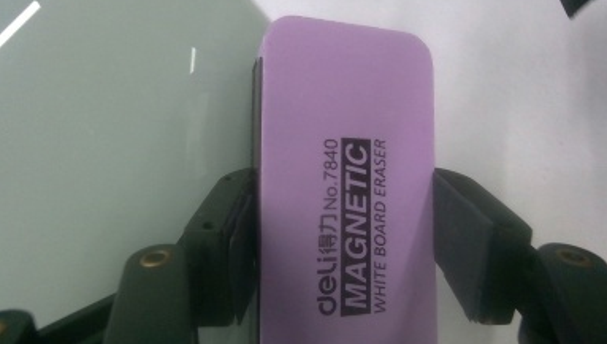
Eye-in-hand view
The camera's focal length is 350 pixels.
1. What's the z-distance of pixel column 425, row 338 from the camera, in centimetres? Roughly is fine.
8 centimetres
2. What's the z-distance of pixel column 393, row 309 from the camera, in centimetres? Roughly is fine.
8 centimetres
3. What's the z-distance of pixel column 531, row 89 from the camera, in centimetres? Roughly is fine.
21 centimetres
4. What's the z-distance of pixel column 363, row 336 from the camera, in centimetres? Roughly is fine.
8 centimetres
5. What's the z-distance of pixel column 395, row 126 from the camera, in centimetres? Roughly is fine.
9 centimetres
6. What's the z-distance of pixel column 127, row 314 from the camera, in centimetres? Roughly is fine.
5 centimetres
